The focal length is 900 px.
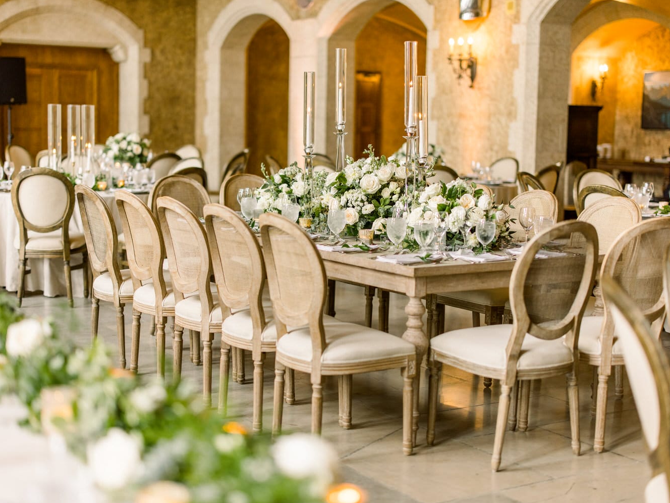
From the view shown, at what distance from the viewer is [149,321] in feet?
19.5

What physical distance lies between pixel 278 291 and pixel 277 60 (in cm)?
1250

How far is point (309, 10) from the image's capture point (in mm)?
11538

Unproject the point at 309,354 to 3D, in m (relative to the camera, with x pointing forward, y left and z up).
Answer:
(3.41, 0.10, -0.39)

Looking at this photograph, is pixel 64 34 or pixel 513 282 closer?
pixel 513 282

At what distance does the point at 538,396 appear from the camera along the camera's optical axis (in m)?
4.43

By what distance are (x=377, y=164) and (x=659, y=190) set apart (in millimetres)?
10155

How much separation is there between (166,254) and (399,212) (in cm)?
112

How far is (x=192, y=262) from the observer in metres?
4.05

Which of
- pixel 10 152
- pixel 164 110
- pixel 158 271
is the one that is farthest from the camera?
pixel 164 110

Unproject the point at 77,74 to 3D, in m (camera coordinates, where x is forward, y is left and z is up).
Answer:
(13.32, 3.83, 2.63)

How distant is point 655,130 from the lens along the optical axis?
1434cm

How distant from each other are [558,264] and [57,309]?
3.99m

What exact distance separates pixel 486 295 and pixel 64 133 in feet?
35.0

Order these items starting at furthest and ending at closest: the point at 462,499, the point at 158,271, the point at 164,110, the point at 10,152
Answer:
the point at 164,110, the point at 10,152, the point at 158,271, the point at 462,499

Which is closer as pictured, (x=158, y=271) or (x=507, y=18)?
(x=158, y=271)

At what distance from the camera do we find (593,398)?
4.27 m

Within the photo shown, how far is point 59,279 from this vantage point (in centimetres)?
681

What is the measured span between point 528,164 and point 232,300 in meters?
6.14

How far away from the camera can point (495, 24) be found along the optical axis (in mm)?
9426

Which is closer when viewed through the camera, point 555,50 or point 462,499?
point 462,499

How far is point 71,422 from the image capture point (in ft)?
4.85

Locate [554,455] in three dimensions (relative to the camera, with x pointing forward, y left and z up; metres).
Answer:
(3.56, -0.87, -0.81)
